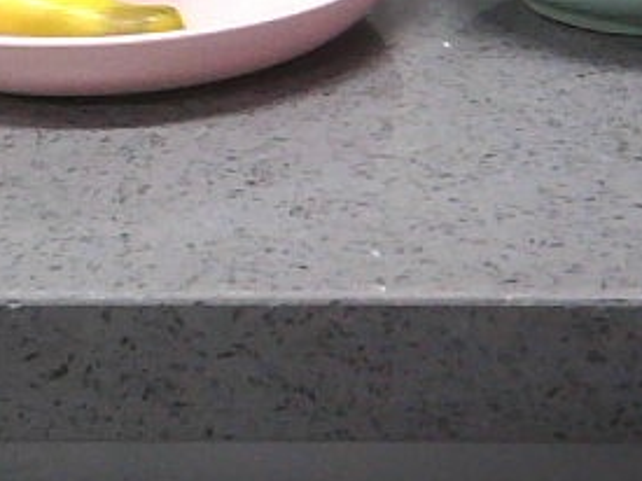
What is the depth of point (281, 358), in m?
0.257
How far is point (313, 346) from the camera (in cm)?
25.6
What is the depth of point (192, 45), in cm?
32.2
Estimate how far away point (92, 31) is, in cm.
32.3
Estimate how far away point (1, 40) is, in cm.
31.4
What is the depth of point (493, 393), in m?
0.261
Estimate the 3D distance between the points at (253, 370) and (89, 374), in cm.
3.7
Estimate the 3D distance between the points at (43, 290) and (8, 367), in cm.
2.1
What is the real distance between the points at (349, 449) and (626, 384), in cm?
7.6
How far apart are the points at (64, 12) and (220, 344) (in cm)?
11.9
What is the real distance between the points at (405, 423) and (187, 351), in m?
0.052
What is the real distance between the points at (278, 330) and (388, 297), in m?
0.026
